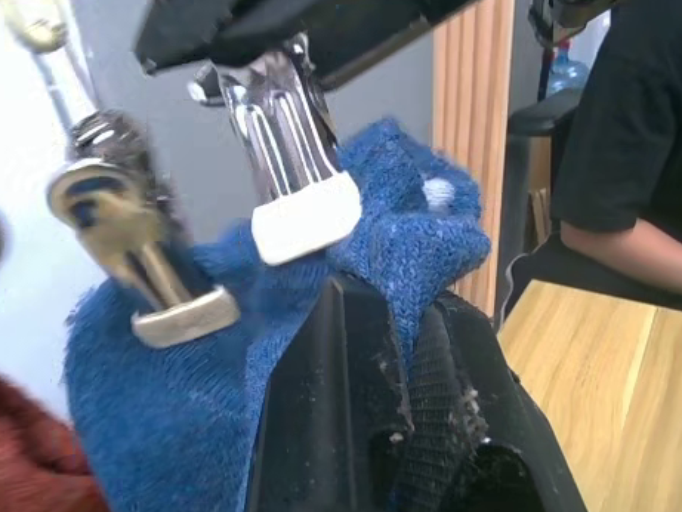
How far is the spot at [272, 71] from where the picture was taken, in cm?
11 centimetres
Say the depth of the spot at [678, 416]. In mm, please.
323 millimetres
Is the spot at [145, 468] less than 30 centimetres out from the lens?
yes
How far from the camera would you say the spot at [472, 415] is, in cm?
6 centimetres
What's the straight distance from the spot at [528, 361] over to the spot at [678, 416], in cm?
10 centimetres
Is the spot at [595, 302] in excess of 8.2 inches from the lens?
yes
